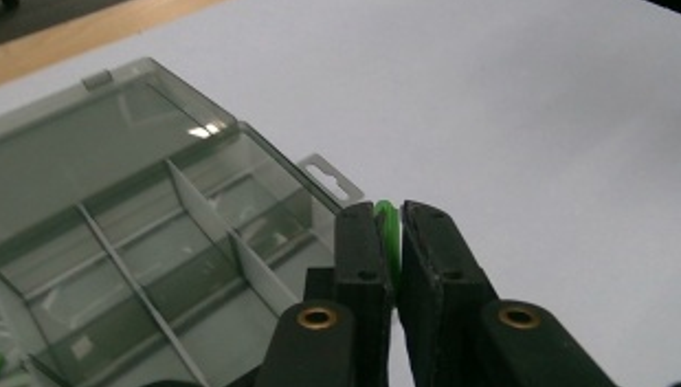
The spot at (332,179) has a depth from the camera of 26.1 centimetres.
The camera depth at the spot at (679,67) is 39.4 centimetres.
Depth-wise, the spot at (666,128) exceeds the spot at (227,253) by 11.1 centimetres.
The range from the camera to the spot at (225,141) is 27.8 centimetres.
